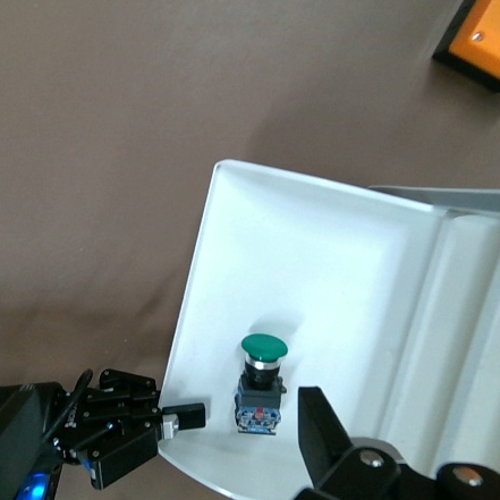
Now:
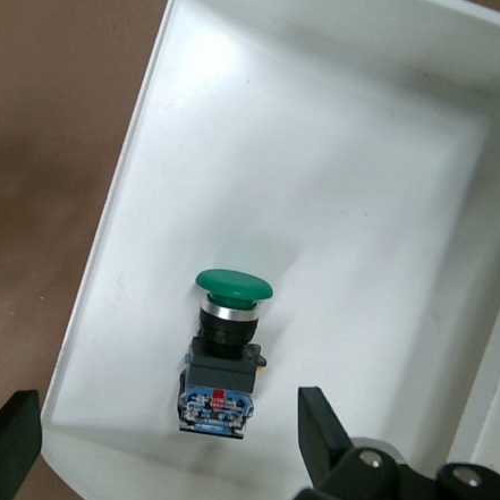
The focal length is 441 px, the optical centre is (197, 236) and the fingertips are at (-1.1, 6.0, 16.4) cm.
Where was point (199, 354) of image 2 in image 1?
[246, 388]
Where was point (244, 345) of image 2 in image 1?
[273, 380]
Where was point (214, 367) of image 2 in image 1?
[256, 396]
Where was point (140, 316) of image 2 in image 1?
[207, 365]
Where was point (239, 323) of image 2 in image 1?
[269, 370]
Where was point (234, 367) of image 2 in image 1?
[267, 395]
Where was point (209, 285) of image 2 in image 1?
[249, 348]
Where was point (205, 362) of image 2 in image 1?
[250, 393]
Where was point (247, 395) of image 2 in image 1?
[277, 410]
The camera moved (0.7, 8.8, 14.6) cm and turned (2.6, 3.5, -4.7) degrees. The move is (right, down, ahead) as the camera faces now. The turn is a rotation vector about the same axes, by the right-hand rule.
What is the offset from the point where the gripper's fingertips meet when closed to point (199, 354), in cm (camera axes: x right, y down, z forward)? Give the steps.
Match in image 1: (246, 388)
Lens distortion: small
With the camera's turn undone = (246, 388) rotated by (-2.6, -3.5, 4.7) degrees = (206, 413)
Parallax in y = 413 - 354 = 59 px
Pixels from centre = 413 - 236 = 177 px
Depth = (focal length × move down - pixels from centre × move ahead) / parallax = (441 × 8.8 - 177 × 14.6) / 59 = (3880.8 - 2584.2) / 59 = 1296.6 / 59 = 22.0 cm
Right of the camera = (x - centre x) × depth / focal length = (199 - 197) × 22.0 / 441 = 0.1 cm
Down from the camera = (y - centre y) × depth / focal length = (354 - 236) × 22.0 / 441 = 5.9 cm
From the fingertips = (right, down, depth) - fingertips = (0.1, 5.9, 22.0) - (-1.1, 6.0, 16.4) = (1.2, -0.1, 5.6) cm
Would the fingertips close on that exact spot? no
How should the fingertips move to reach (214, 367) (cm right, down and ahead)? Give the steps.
Match in image 1: (256, 396)
Lens distortion: small
With the camera's turn undone = (256, 396) rotated by (-2.6, -3.5, 4.7) degrees = (215, 421)
Parallax in y = 421 - 367 = 54 px
Pixels from centre = 421 - 236 = 185 px
Depth = (focal length × move down - pixels from centre × move ahead) / parallax = (441 × 8.8 - 185 × 14.6) / 54 = (3880.8 - 2701) / 54 = 1179.8 / 54 = 21.8 cm
Right of the camera = (x - centre x) × depth / focal length = (214 - 197) × 21.8 / 441 = 0.8 cm
Down from the camera = (y - centre y) × depth / focal length = (367 - 236) × 21.8 / 441 = 6.5 cm
From the fingertips = (right, down, depth) - fingertips = (0.8, 6.5, 21.8) - (-1.1, 6.0, 16.4) = (1.9, 0.5, 5.4) cm
Would the fingertips close on that exact spot? no
